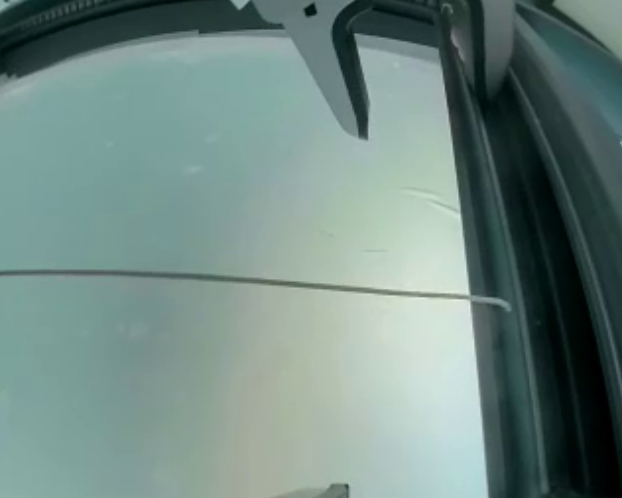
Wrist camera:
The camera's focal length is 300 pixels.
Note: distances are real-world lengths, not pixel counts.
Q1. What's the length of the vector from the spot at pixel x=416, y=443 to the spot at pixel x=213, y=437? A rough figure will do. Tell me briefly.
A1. ~108mm

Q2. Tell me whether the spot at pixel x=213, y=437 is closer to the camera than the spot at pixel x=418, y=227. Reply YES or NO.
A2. YES

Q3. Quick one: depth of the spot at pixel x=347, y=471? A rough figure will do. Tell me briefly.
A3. It's about 124mm away.

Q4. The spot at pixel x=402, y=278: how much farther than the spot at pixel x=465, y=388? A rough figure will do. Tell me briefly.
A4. 45mm behind.

